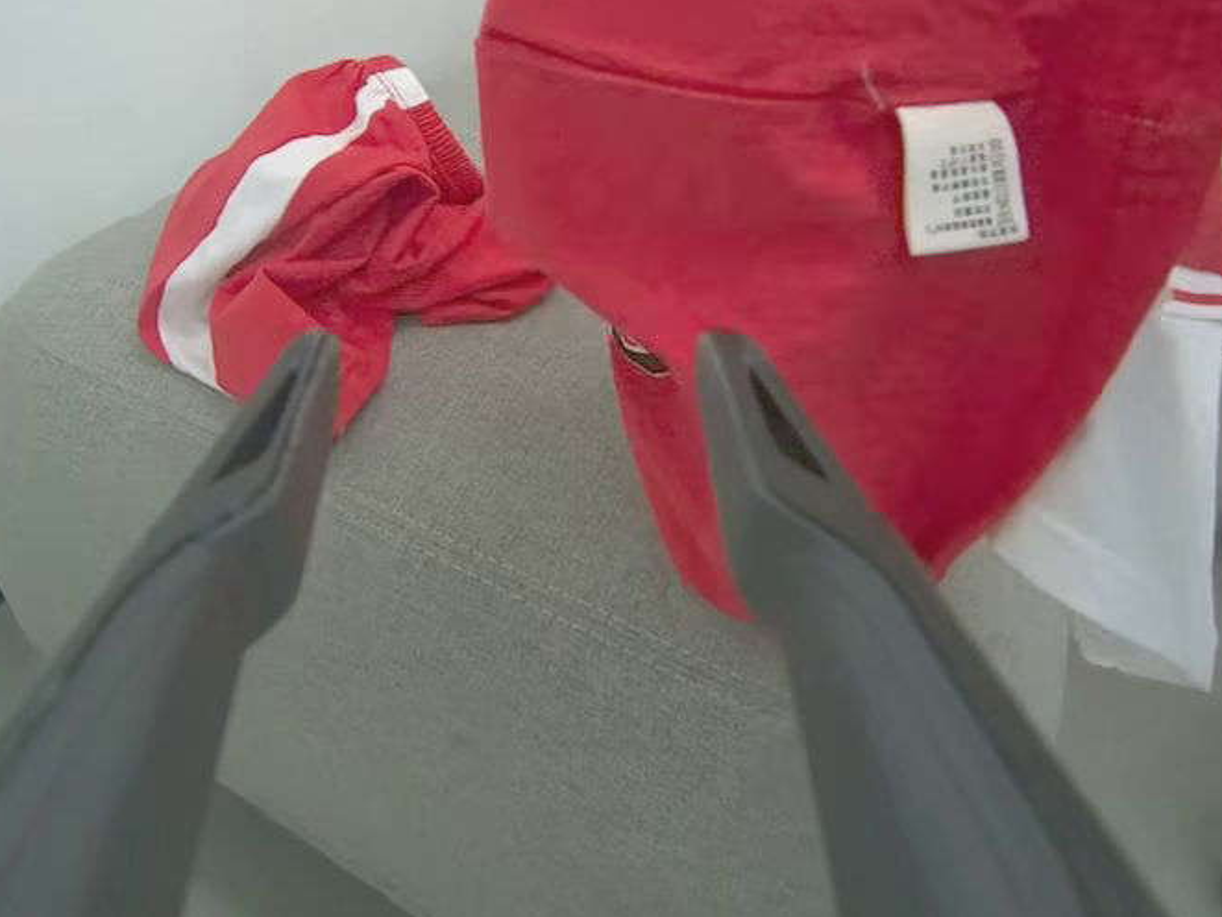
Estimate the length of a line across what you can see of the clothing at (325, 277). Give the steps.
Physical span ≈ 13.4 cm
Endpoints: (236, 140), (386, 370)
Span in pixels = √((386 − 236)² + (370 − 140)²) = 275 px
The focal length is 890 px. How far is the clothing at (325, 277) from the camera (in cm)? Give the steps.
Depth = focal length × physical span ÷ span in pixels = 890 × 13.4 ÷ 275 = 43.4 cm
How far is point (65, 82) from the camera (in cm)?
61.2
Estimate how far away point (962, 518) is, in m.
0.229
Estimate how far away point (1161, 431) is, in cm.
21.4
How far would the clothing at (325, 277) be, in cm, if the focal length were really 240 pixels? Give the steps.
Depth = focal length × physical span ÷ span in pixels = 240 × 13.4 ÷ 275 = 11.7 cm
